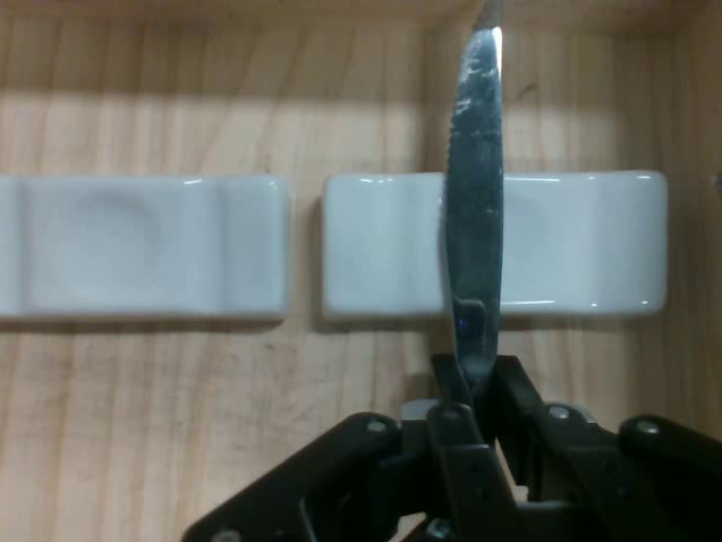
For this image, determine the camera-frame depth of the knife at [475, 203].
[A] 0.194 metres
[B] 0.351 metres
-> A
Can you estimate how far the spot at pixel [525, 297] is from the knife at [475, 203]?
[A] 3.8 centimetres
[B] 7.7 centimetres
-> A
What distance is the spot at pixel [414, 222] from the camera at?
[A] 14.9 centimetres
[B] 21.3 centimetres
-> B
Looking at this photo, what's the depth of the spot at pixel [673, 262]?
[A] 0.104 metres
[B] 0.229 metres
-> B
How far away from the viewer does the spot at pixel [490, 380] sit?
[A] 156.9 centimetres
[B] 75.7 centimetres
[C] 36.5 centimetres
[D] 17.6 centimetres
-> D
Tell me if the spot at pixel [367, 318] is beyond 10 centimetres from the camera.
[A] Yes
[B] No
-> A
